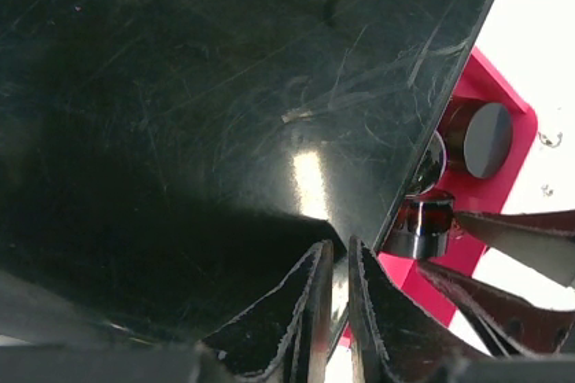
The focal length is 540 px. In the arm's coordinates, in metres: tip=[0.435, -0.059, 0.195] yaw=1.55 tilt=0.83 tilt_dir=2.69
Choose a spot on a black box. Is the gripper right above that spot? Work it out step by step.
Black box: at (168, 56)
Spot straight below the gripper: (314, 237)
Gap right in the image ≈ -0.040 m
Gap up in the image ≈ 0.052 m
Image right, in the arm's axes = (cos(yaw), sin(yaw)) = (cos(1.55), sin(1.55)) = (0.021, 1.000)
Image up, in the arm's axes = (-sin(yaw), cos(yaw)) = (-1.000, 0.021)
Move = gap right × image right + gap up × image up = -0.040 × (0.021, 1.000) + 0.052 × (-1.000, 0.021) = (-0.053, -0.039) m
Target = tip + move = (0.435, -0.059) + (-0.053, -0.039) = (0.382, -0.098) m
Length of the move = √((-0.053)² + (-0.039)²) = 0.066 m
Lined up (within 0.02 m)? 0.066 ≥ 0.02, so no
